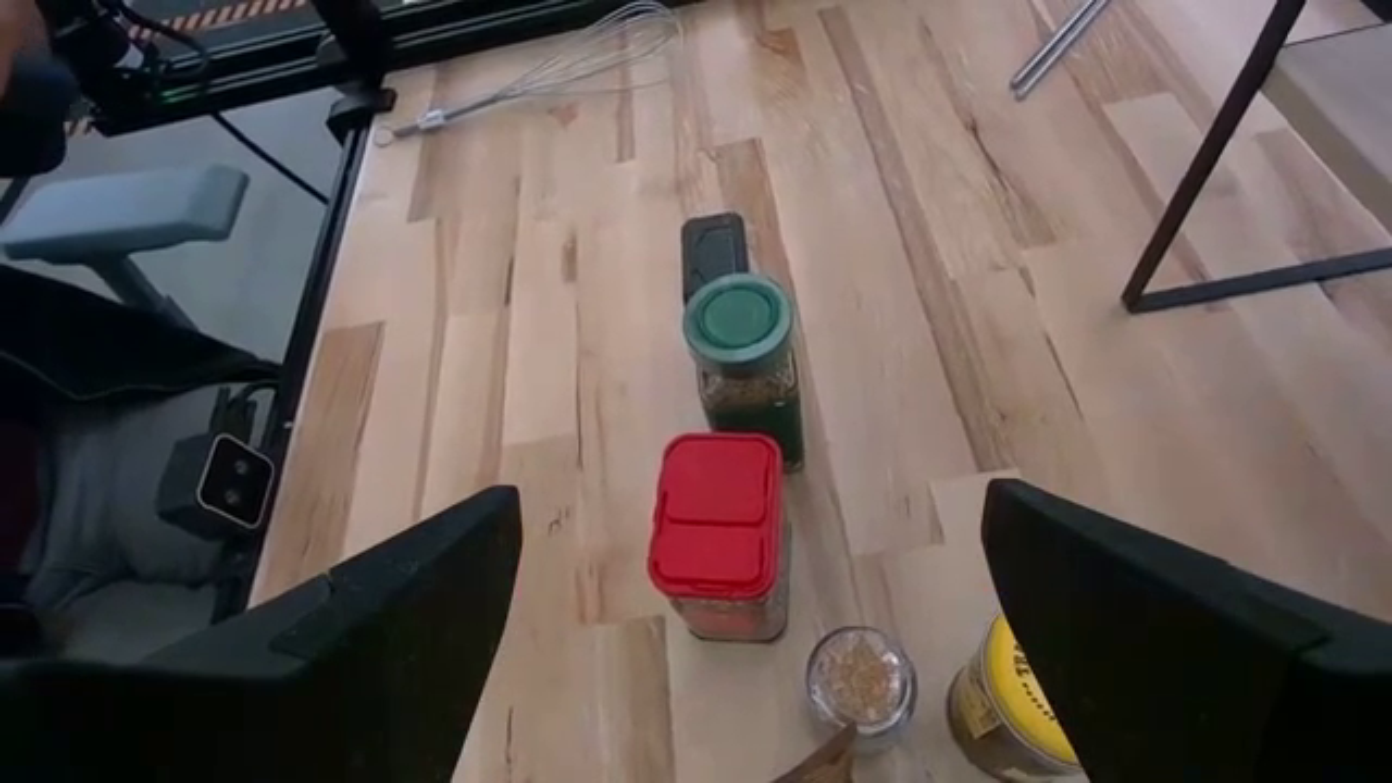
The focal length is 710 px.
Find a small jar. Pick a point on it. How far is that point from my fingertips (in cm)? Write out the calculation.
Where the fingertips would meet: pixel (759, 514), depth ≈ 10.9 cm
Small jar: pixel (862, 677), depth ≈ 25.0 cm
Forward = object depth - fingertip depth = 25.0 - 10.9 = 14.1 cm
Right of the fingertips ≈ 5.0 cm
Down from the fingertips ≈ 8.2 cm
Straight-line distance = √(forward² + right² + down²) = √(14.1² + 5.0² + 8.2²) = 17.1 cm
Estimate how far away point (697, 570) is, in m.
0.258
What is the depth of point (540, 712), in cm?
32.1
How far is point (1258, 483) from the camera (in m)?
0.317
